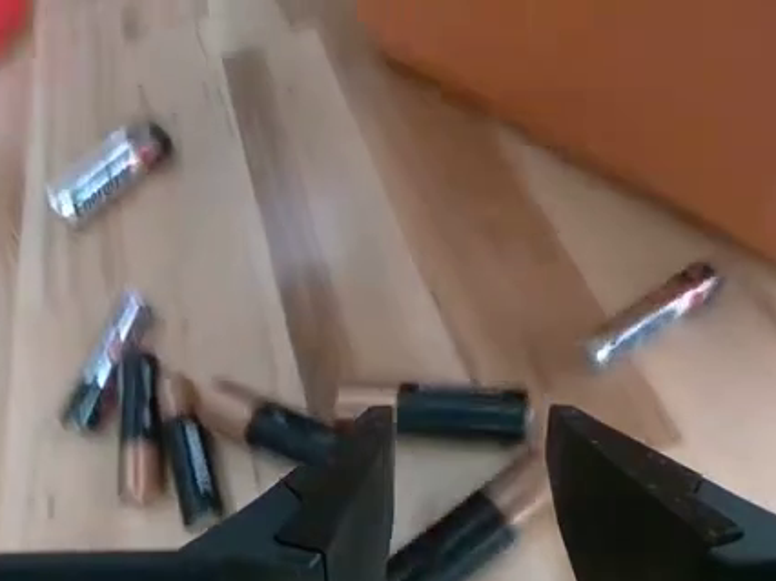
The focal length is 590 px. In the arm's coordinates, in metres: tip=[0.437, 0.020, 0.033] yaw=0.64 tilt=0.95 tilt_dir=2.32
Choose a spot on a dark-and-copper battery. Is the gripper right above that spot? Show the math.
Dark-and-copper battery: at (456, 529)
Going straight down, the gripper lands at: (491, 489)
Gap right in the image ≈ -0.009 m
Gap up in the image ≈ -0.010 m
Image right, in the arm's axes = (cos(yaw), sin(yaw)) = (cos(0.64), sin(0.64)) = (0.802, 0.597)
Image up, in the arm's axes = (-sin(yaw), cos(yaw)) = (-0.597, 0.802)
Move = gap right × image right + gap up × image up = -0.009 × (0.802, 0.597) + (-0.010) × (-0.597, 0.802) = (-0.001, -0.013) m
Goal = tip + move = (0.437, 0.020) + (-0.001, -0.013) = (0.436, 0.007) m
Distance to move = √((-0.001)² + (-0.013)²) = 0.013 m
Lined up (within 0.02 m)? 0.013 < 0.02, so yes
